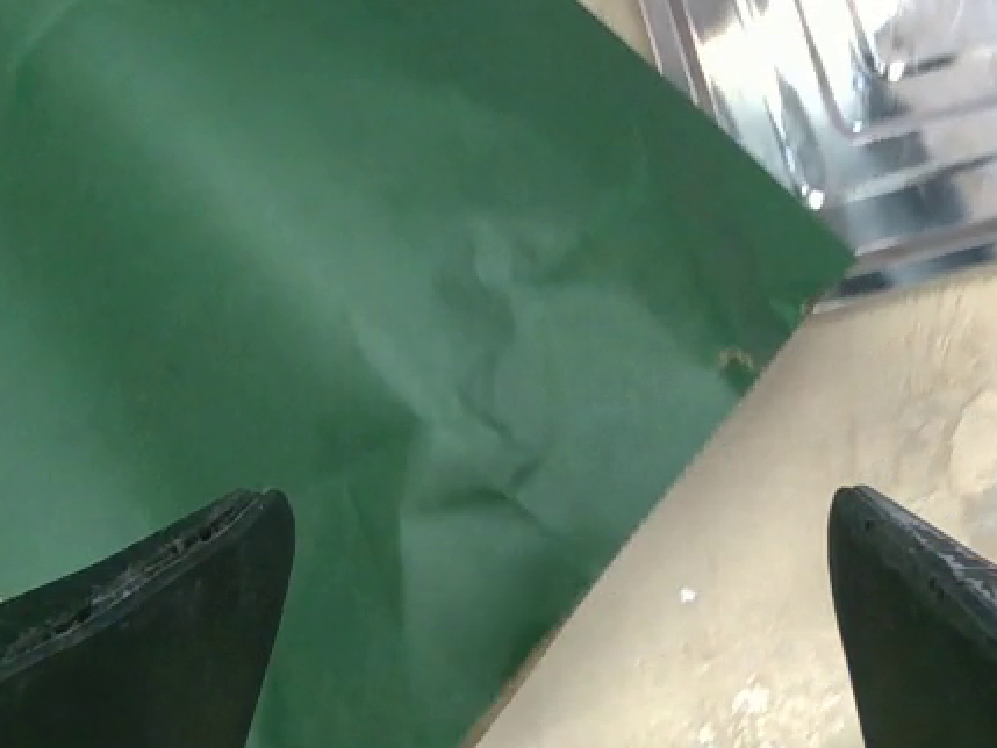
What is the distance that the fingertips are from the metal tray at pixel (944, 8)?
Roughly 0.343 m.
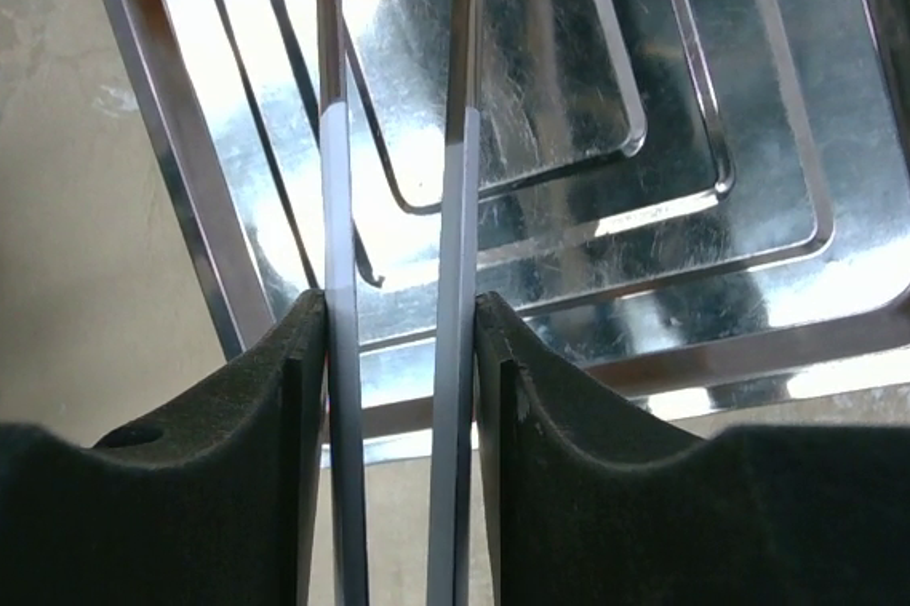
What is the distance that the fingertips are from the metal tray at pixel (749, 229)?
Roughly 0.124 m.
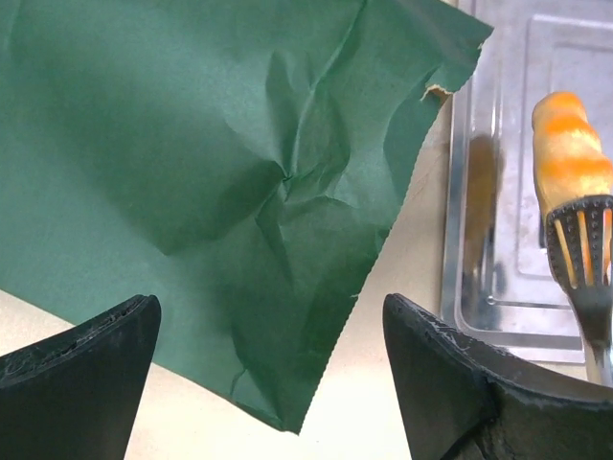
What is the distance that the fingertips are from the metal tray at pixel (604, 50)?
Roughly 0.385 m.
